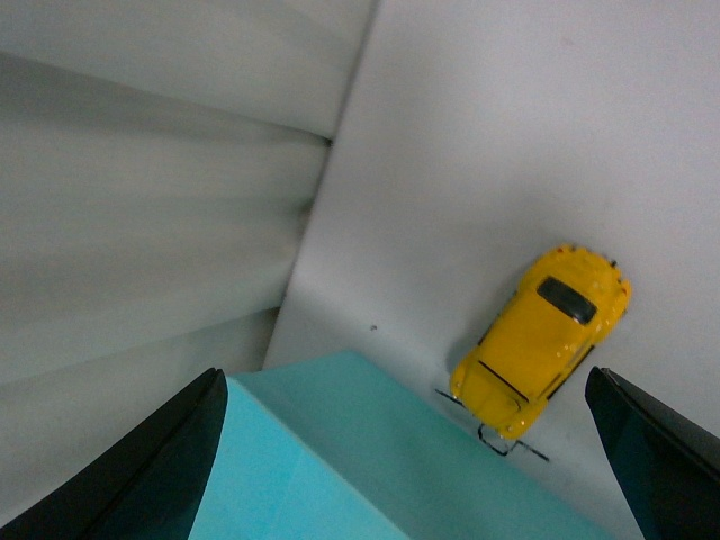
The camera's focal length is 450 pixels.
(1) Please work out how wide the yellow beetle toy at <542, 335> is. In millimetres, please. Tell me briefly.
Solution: The estimated width of the yellow beetle toy at <542, 335> is 41mm.
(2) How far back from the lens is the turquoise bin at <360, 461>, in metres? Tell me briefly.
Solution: Measured from the camera, the turquoise bin at <360, 461> is 0.198m away.
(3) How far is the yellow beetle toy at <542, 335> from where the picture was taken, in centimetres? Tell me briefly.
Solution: The range from the camera to the yellow beetle toy at <542, 335> is 20.2cm.
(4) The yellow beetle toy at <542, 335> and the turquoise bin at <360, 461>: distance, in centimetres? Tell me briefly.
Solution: The yellow beetle toy at <542, 335> and the turquoise bin at <360, 461> are 9.9cm apart.
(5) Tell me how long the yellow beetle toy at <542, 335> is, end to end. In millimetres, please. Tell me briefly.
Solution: A ruler laid along the yellow beetle toy at <542, 335> would read about 102mm.
